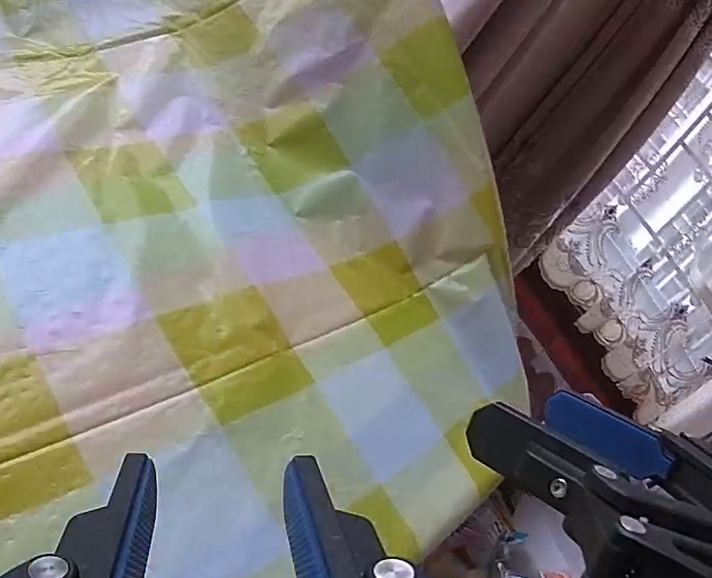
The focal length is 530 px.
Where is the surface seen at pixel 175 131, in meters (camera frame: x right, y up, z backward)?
(-0.105, 0.097, -0.298)

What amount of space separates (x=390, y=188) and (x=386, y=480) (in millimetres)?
182

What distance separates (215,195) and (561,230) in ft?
5.015

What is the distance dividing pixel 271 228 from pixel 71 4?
0.780 feet

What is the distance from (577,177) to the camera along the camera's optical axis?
57.49 inches

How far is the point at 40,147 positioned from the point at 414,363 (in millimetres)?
234

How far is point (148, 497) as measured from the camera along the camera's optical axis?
0.320 feet

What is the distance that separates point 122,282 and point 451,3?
0.935 m

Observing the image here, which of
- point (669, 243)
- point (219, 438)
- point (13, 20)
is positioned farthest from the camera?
point (669, 243)

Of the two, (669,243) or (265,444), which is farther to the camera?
(669,243)

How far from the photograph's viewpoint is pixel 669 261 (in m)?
1.524

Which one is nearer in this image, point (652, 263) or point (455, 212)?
point (455, 212)

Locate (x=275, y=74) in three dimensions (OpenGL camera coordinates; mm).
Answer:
(-48, 147, -340)

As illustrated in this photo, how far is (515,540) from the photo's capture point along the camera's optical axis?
1.262 feet

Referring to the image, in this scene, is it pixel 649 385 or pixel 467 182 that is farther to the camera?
pixel 649 385

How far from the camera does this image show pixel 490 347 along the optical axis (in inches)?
12.85

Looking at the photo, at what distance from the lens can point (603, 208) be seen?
5.282 ft

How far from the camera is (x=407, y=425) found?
26.4 cm

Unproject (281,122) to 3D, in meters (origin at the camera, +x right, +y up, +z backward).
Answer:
(-0.045, 0.110, -0.336)

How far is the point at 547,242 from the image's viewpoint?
164.4 cm

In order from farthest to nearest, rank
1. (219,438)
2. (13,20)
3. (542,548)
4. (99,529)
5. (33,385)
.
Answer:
1. (542,548)
2. (13,20)
3. (219,438)
4. (33,385)
5. (99,529)

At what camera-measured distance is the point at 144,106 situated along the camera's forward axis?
0.296m

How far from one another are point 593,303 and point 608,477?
1.757 metres
